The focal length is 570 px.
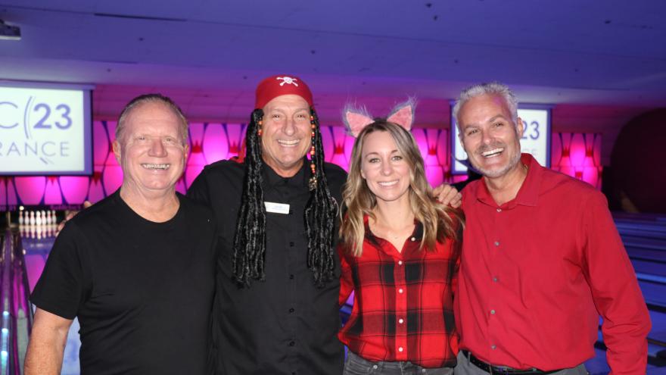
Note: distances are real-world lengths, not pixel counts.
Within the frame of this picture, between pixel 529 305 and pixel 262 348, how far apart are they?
3.08 ft

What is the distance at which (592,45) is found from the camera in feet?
23.1

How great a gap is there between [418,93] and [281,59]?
4.23 meters

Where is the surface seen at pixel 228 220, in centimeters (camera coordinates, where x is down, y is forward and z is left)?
(13, 220, 40)

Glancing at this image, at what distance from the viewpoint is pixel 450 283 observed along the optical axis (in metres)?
2.13

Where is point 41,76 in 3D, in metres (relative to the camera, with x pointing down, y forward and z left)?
(-1.68, 8.65, 4.41)

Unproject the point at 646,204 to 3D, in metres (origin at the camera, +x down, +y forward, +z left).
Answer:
(0.44, 14.35, -7.88)

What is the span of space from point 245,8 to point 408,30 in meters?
1.83

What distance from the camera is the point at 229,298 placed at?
6.97 feet

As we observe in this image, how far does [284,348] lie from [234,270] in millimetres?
337

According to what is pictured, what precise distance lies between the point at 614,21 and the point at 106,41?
17.7 feet

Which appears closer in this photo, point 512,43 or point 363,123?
point 363,123

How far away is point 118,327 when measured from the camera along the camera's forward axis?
5.57 feet

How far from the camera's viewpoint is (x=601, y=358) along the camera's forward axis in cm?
382

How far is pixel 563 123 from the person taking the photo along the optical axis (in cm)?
1441

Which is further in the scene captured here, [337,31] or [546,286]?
[337,31]

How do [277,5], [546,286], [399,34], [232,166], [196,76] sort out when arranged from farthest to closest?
[196,76] → [399,34] → [277,5] → [232,166] → [546,286]

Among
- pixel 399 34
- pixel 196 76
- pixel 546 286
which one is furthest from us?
pixel 196 76

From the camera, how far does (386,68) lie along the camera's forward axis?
7.83 metres

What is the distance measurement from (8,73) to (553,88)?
29.2 feet

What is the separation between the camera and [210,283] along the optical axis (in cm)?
187

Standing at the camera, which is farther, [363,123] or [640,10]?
[640,10]

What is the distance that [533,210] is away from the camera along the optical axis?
6.45 ft
